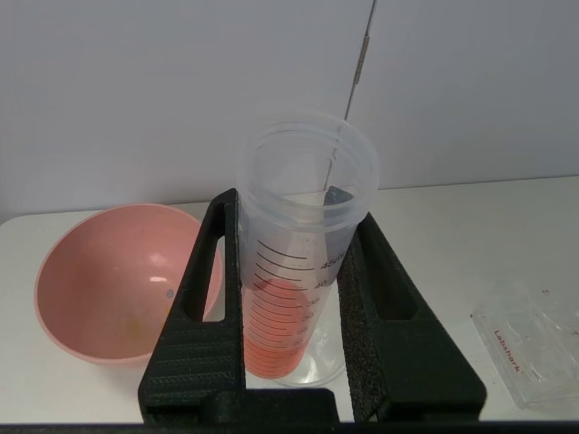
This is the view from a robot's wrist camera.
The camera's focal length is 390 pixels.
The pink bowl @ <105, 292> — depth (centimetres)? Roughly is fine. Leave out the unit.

37

